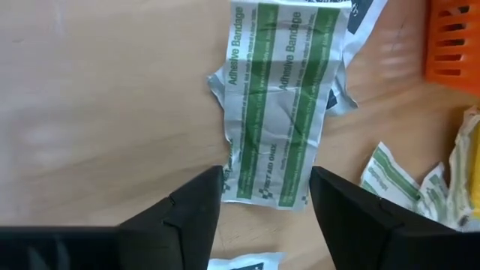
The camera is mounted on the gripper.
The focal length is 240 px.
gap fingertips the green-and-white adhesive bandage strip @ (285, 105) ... 39 millimetres
